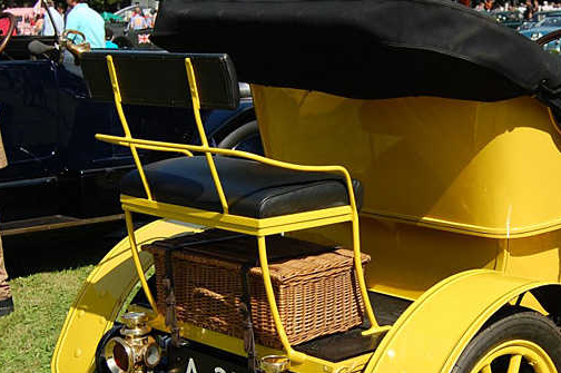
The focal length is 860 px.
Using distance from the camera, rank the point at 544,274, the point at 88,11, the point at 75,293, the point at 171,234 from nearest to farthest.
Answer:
the point at 544,274, the point at 171,234, the point at 75,293, the point at 88,11

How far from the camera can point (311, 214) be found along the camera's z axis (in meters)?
2.60

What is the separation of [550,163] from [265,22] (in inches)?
43.2

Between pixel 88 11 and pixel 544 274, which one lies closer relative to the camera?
pixel 544 274

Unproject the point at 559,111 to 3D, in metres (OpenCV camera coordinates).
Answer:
(0.95, -0.26, 2.87)

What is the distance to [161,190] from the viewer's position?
9.17 feet

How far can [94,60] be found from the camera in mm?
2827

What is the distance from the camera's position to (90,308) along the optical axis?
3445 millimetres

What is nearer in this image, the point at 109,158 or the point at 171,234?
the point at 171,234

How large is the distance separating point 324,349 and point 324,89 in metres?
0.89

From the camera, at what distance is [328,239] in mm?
3474

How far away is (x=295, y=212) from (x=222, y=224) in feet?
0.72

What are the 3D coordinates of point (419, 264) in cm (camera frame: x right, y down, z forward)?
(53, 30, 323)

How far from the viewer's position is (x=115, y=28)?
14.7 m

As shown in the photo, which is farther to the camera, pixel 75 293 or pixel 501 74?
pixel 75 293

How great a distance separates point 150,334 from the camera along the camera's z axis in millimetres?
3127

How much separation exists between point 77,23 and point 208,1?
6705 millimetres

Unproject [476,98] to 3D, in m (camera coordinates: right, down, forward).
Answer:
(0.61, -0.28, 2.66)

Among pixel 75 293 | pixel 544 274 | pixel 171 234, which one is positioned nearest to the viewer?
pixel 544 274

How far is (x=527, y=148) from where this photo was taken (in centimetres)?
285

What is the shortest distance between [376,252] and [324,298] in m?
0.66

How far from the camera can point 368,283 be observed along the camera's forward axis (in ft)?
11.1

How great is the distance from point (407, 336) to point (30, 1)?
3002 centimetres
